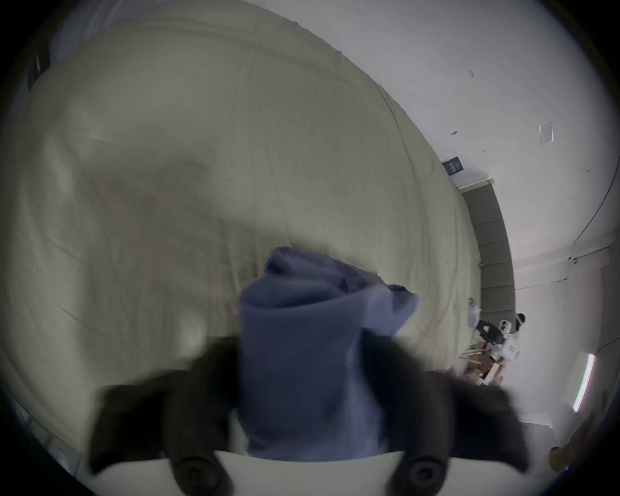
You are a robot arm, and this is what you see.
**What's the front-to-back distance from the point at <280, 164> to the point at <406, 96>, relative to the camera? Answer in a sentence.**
The offset in depth of the point at <406, 96> relative to the point at <280, 164> is 0.485 meters.

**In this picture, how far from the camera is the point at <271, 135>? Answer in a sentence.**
Seen from the camera, the point at <271, 135> lies at a depth of 0.173 meters.

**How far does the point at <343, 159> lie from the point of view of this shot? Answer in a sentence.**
Measured from the camera, the point at <343, 159> is 0.238 meters away.

